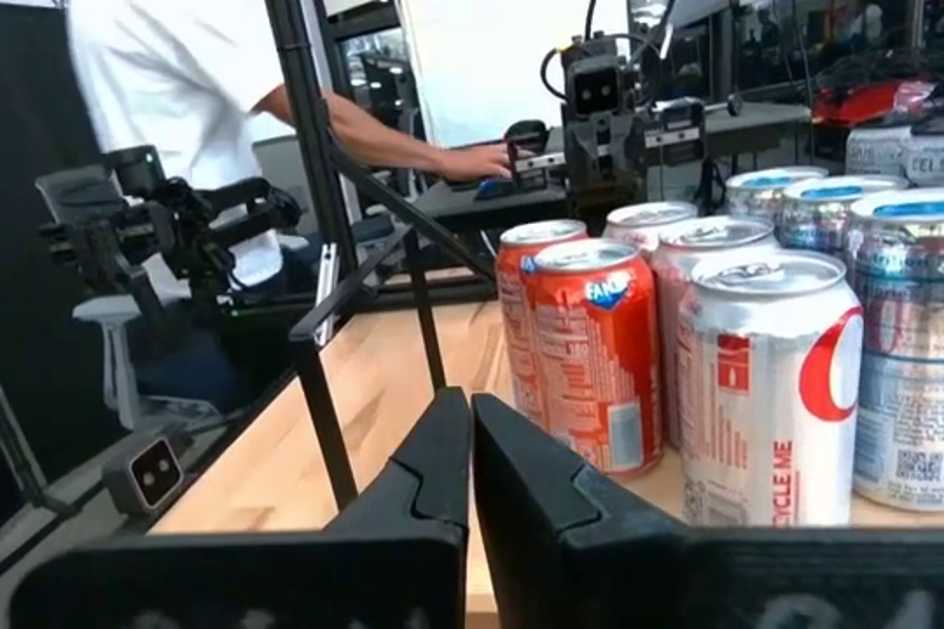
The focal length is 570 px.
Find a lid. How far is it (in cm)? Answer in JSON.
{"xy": [593, 254], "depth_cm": 29.2}
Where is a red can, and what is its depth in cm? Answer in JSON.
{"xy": [527, 238], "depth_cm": 35.0}
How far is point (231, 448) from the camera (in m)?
0.518
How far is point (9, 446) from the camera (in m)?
2.109
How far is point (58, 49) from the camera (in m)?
2.292
